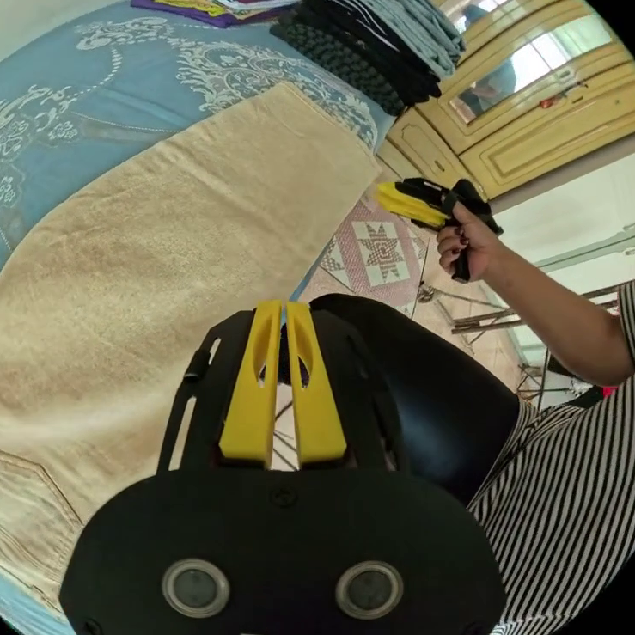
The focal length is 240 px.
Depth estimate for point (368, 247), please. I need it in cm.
141.2 centimetres.
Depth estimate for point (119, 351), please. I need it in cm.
20.2 centimetres.
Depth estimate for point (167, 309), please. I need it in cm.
23.4 centimetres.
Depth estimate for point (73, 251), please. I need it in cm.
18.1 centimetres.
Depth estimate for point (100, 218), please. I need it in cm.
19.7 centimetres.
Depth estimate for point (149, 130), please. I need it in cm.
25.3 centimetres.
